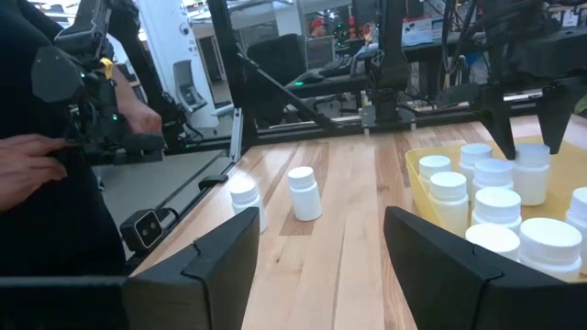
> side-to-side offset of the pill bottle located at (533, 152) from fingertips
263 mm right.
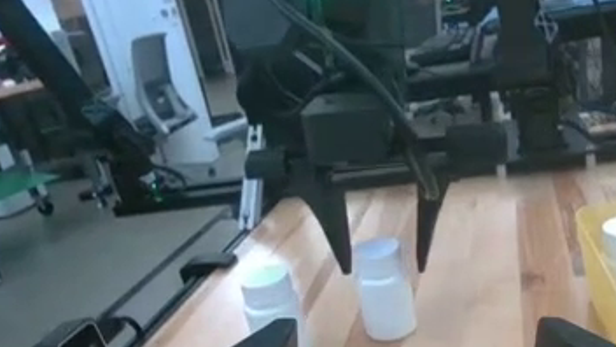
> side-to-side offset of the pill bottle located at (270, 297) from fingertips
77 mm left.
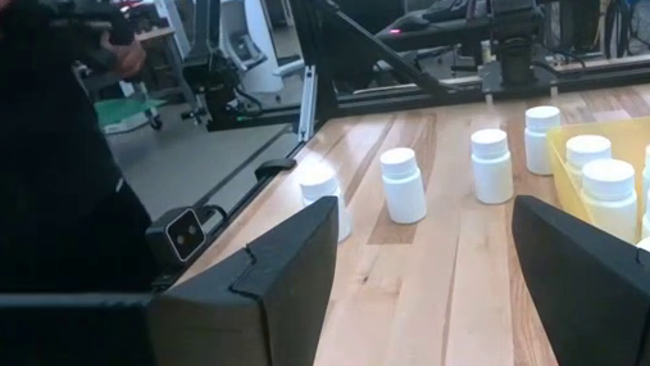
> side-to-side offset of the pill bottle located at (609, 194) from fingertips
155 mm right.
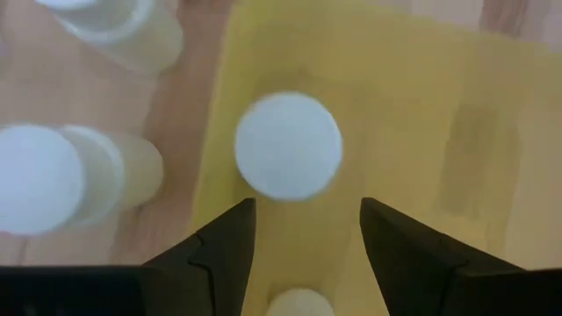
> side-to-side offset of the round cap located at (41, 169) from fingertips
87 mm left.
